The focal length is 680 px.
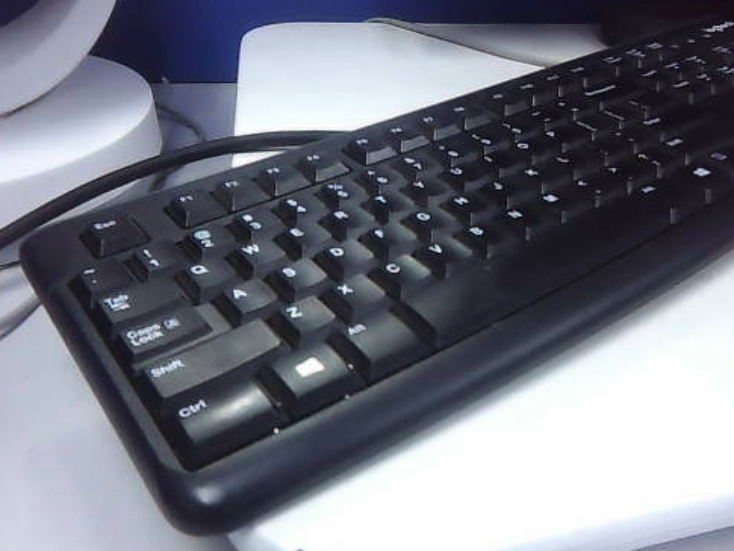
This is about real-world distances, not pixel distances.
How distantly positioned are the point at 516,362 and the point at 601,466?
0.037 meters

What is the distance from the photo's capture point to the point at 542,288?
8.60 inches

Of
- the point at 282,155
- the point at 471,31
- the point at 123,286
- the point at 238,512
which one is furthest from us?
the point at 471,31

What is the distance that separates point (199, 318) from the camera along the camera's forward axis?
0.672ft

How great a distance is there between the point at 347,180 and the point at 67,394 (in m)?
0.145

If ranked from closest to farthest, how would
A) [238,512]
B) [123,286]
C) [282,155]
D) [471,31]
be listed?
[238,512] → [123,286] → [282,155] → [471,31]

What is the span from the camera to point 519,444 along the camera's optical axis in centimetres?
19.5

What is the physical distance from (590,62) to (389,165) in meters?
0.159

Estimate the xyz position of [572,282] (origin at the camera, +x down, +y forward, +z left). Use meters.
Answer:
(0.002, 0.223, -0.067)

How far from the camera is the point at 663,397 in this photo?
0.212m

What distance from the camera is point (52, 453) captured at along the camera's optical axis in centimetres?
26.2

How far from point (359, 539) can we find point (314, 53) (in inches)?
13.84

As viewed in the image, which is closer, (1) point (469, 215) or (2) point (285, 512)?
(2) point (285, 512)

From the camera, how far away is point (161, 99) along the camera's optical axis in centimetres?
54.4

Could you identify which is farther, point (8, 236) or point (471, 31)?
point (471, 31)

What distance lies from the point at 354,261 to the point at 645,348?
0.333 feet

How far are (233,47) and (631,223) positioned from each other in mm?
405

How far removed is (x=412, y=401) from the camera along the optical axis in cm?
18.7

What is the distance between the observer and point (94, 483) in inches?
9.88

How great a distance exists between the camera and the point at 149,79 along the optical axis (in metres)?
0.568

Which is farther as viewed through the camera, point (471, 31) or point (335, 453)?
point (471, 31)

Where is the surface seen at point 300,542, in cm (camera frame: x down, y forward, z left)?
(6.6, 17.0, 1.7)

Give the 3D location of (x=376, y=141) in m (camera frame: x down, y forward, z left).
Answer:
(-0.057, 0.292, -0.004)
